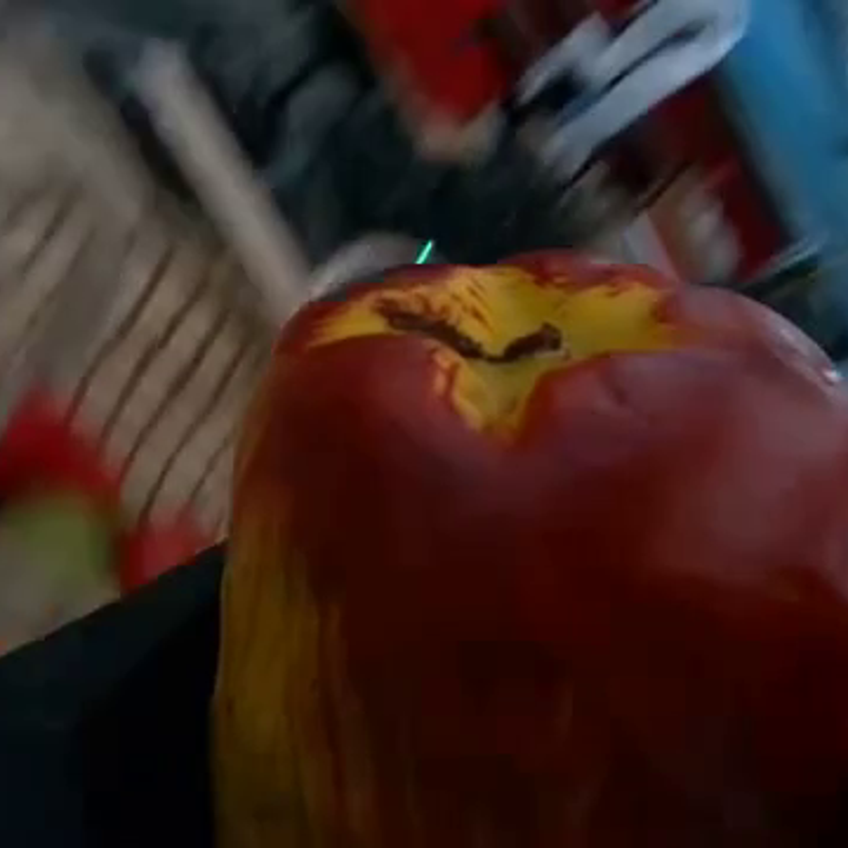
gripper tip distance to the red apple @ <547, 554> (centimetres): 4.4
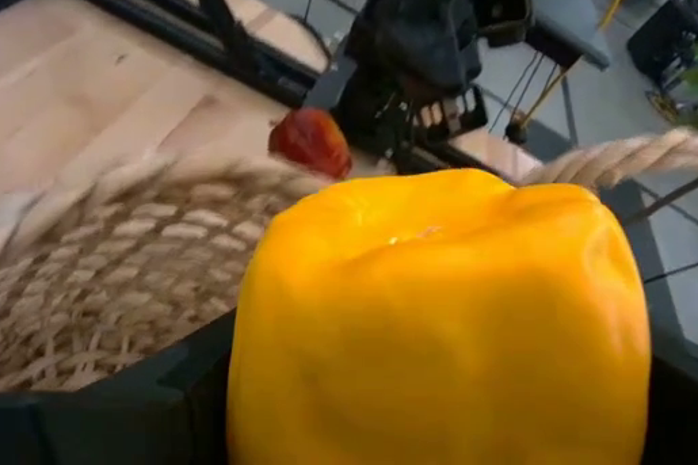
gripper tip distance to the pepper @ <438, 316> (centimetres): 5.1
